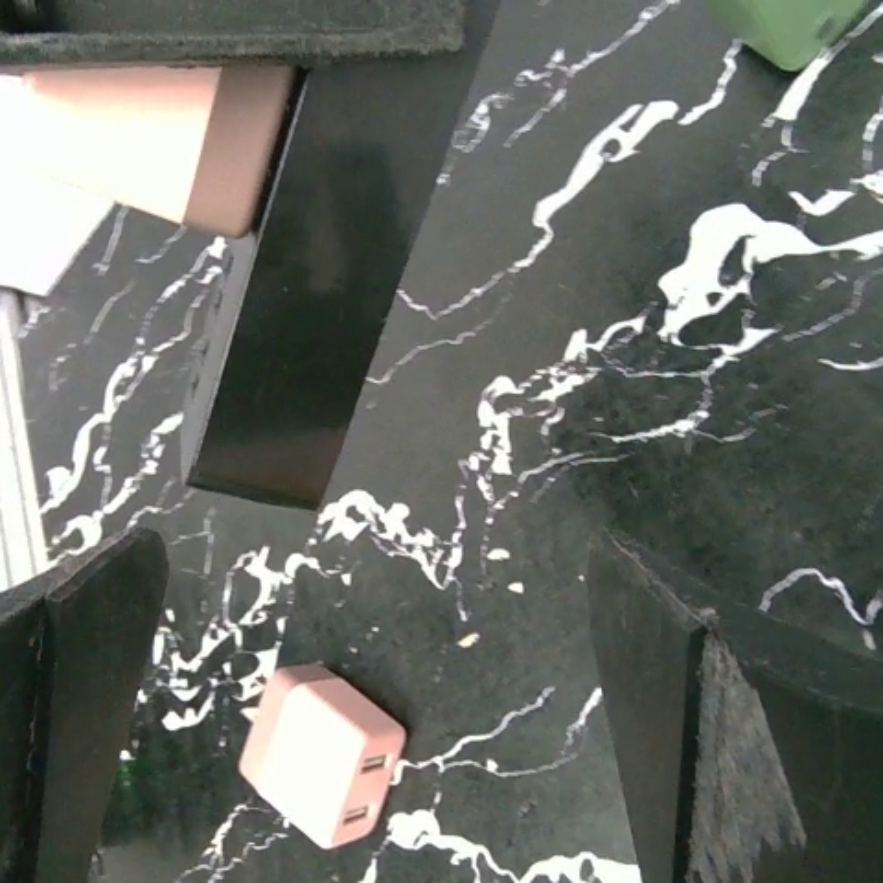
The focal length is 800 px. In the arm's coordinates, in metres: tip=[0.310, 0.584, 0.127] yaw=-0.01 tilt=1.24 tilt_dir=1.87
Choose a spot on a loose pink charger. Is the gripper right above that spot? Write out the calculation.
Loose pink charger: at (322, 755)
Spot straight below the gripper: (613, 578)
Gap right in the image ~ -0.091 m
Gap up in the image ~ -0.050 m
Image right, in the arm's axes = (cos(yaw), sin(yaw)) = (cos(-0.01), sin(-0.01)) = (1.000, -0.010)
Image up, in the arm's axes = (-sin(yaw), cos(yaw)) = (0.010, 1.000)
Move = gap right * image right + gap up * image up = -0.091 * (1.000, -0.010) + (-0.050) * (0.010, 1.000) = (-0.091, -0.049) m
Goal = tip + move = (0.310, 0.584) + (-0.091, -0.049) = (0.219, 0.535) m
Length of the move = sqrt((-0.091)**2 + (-0.049)**2) = 0.103 m
Lined up (within 0.02 m)? 0.103 >= 0.02, so no
